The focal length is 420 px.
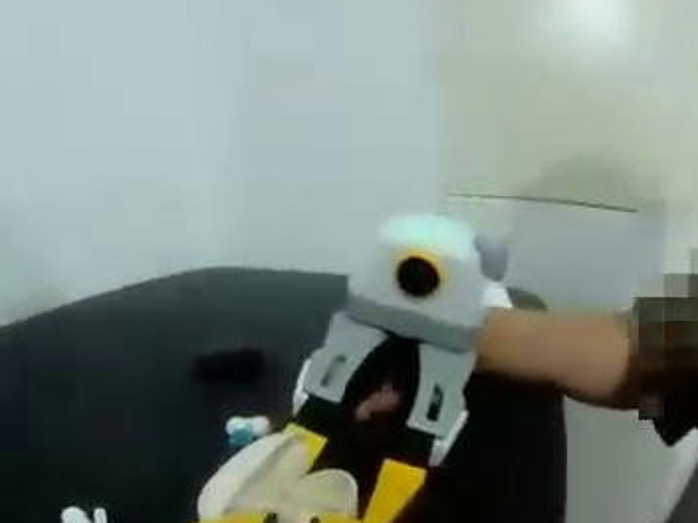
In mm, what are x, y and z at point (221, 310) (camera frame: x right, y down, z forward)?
(-168, 62, 532)

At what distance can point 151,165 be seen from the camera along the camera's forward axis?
743mm

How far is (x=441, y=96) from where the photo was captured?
653 millimetres

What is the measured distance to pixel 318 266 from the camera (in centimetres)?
80.1

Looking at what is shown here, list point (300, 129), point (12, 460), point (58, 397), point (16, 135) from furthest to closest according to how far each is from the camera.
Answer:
point (300, 129) → point (16, 135) → point (58, 397) → point (12, 460)

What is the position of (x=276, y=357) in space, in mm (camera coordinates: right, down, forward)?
(-66, 88, 373)

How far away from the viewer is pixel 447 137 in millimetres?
666

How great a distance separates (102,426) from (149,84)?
0.710 metres

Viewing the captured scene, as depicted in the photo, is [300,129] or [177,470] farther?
[300,129]

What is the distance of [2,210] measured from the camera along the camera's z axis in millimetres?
473

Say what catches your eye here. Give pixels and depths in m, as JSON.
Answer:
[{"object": "case", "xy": [262, 472], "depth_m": 0.147}, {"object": "black table", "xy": [44, 407], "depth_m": 0.252}]

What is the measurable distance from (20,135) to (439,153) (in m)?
0.677

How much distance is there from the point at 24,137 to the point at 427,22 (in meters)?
0.679

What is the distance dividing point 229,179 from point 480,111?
1.657 feet

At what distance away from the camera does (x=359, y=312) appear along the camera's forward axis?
0.243 m

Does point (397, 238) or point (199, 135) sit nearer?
point (397, 238)

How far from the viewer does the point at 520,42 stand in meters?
0.580

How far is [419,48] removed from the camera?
2.116 ft
